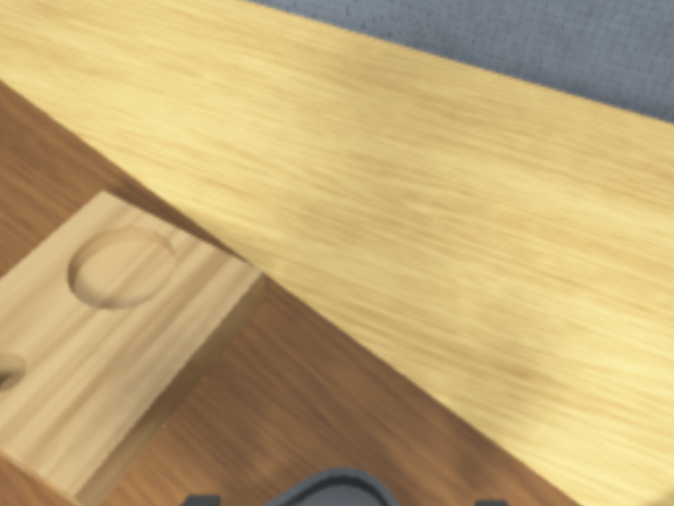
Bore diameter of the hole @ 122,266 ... 0.036 metres
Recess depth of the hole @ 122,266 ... 0.008 metres
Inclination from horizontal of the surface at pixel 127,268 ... 0 degrees
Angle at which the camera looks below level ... 52 degrees
